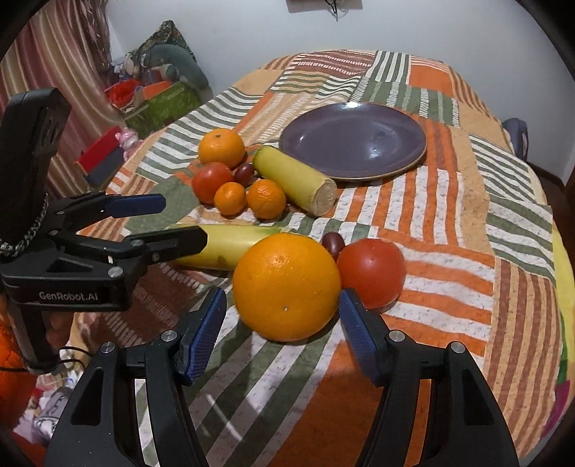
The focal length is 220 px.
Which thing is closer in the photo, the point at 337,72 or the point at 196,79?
the point at 337,72

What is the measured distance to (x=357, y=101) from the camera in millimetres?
337

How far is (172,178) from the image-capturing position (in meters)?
0.28

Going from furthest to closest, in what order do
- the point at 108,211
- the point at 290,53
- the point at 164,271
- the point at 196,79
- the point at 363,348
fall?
1. the point at 196,79
2. the point at 290,53
3. the point at 164,271
4. the point at 108,211
5. the point at 363,348

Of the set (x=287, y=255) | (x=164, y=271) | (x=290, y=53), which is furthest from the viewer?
(x=290, y=53)

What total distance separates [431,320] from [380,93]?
41.3cm

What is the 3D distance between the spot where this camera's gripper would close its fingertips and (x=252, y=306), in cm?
2.5

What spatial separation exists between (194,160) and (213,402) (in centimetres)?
32.7

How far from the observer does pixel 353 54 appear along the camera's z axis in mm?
434

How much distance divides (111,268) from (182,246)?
5.3 cm

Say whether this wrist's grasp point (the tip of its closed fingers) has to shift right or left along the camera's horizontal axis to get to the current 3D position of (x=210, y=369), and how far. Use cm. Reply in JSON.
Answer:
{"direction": "left", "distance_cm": 4.3}

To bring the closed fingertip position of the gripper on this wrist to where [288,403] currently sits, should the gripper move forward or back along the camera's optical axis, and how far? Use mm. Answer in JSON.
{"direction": "back", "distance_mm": 38}

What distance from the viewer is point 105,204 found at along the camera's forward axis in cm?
13.5

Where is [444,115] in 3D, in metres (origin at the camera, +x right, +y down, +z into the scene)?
(0.304, -0.228, 0.280)

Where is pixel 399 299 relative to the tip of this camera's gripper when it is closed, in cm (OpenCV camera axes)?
(7.8, 0.4, 0.1)

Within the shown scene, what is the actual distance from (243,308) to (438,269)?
0.453ft

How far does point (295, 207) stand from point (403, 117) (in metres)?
0.22

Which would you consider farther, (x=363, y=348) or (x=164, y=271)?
(x=164, y=271)

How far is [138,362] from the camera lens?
6.0 centimetres

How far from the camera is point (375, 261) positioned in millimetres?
115

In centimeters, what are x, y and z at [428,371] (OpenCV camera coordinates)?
(5.5, 5.0, 5.8)

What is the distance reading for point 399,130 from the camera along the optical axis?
9.30 inches

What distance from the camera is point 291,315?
0.353 feet

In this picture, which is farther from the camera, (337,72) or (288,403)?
(337,72)

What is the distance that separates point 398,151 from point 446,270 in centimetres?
15.3

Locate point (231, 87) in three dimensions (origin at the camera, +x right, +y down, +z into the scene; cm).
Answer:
(-11.2, -34.5, 41.5)

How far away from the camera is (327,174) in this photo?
8.54 inches
